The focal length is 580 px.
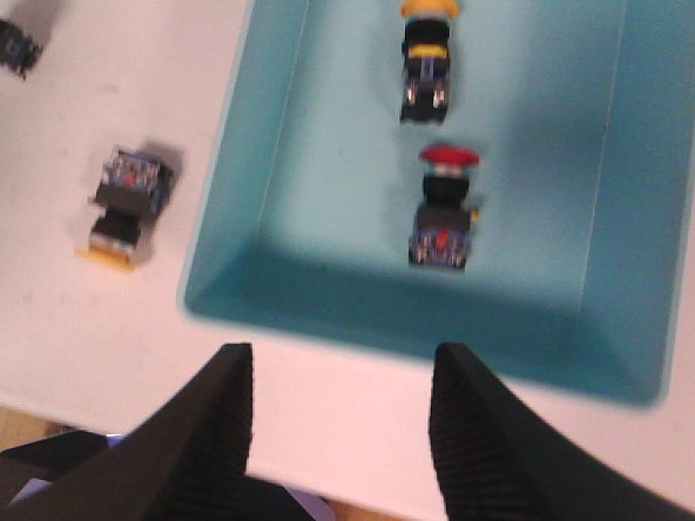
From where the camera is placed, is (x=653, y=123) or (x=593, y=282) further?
(x=593, y=282)

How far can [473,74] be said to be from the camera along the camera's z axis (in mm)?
405

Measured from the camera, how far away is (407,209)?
15.57 inches

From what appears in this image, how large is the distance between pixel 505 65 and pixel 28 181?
344 millimetres

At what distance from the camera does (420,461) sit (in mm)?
381

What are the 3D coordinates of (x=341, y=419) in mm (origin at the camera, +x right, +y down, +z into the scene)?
(-4, 105, 384)

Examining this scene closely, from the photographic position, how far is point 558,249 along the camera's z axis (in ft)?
1.284

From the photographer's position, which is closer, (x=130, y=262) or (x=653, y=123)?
(x=653, y=123)

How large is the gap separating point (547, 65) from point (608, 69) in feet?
0.136

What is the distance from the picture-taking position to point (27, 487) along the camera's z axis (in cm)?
93.4

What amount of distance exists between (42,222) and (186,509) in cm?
38.7

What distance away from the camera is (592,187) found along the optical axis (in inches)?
15.56

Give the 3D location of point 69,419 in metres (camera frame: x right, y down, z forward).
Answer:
(-0.184, 0.106, 0.388)

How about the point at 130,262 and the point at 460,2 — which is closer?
the point at 130,262

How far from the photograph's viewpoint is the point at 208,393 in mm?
91

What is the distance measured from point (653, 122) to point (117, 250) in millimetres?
332

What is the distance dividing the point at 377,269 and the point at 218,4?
22.4 cm

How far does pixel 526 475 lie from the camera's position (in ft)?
0.233

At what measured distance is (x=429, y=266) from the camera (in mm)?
368

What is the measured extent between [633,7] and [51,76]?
409 mm

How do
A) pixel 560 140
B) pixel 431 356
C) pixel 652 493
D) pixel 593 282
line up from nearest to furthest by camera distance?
1. pixel 652 493
2. pixel 431 356
3. pixel 593 282
4. pixel 560 140

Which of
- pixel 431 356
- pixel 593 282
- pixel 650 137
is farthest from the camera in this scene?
pixel 593 282

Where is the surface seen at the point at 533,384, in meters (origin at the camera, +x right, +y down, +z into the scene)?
(0.091, 0.061, 0.287)
